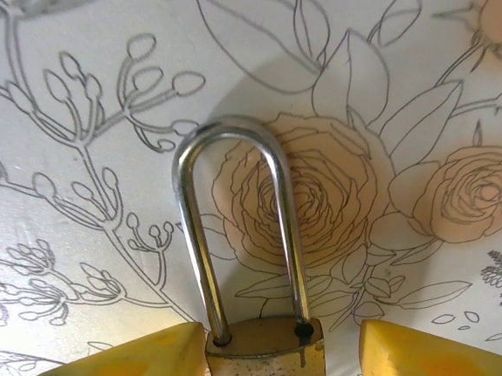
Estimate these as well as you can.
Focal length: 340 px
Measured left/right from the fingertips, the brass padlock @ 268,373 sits 0.4cm left.
